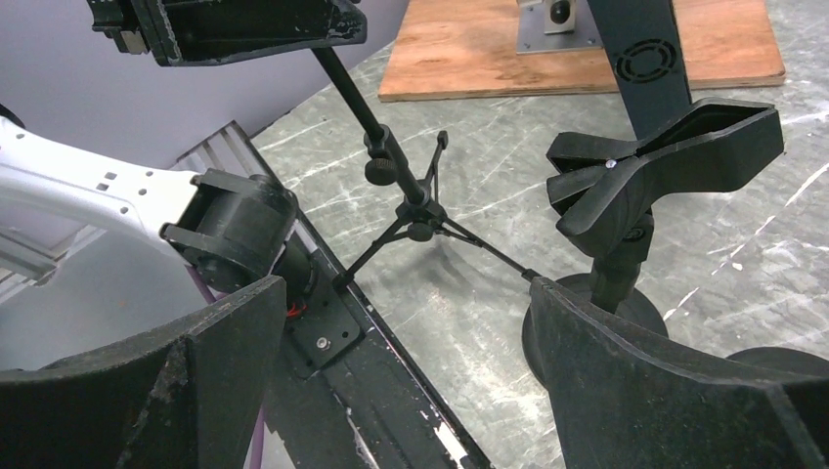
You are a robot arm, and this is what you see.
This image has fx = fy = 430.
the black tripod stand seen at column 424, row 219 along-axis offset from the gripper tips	6.4 inches
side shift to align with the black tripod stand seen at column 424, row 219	Right by 0.3 inches
